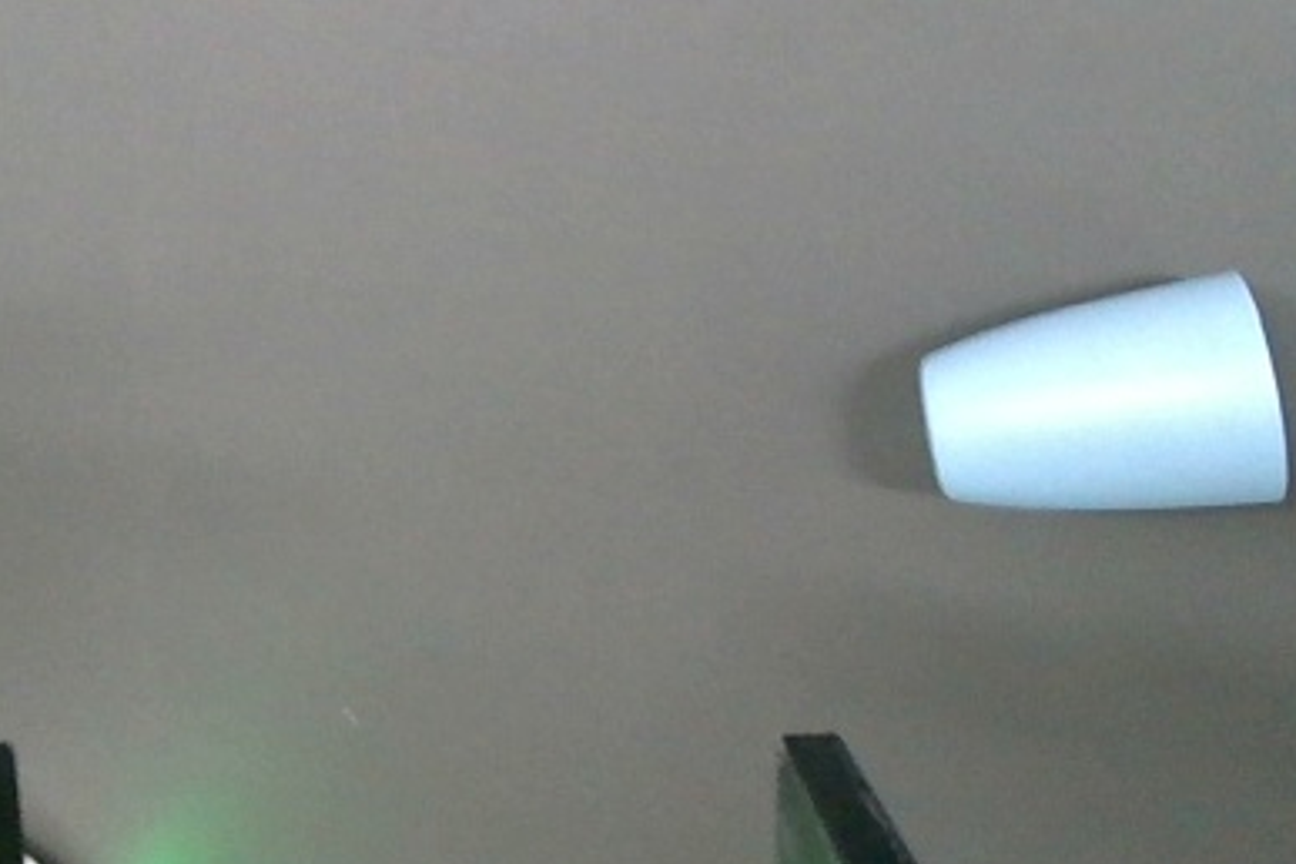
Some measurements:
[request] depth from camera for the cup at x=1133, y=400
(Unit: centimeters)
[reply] 41.5 cm
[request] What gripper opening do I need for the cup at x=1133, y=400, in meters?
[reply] 0.072 m
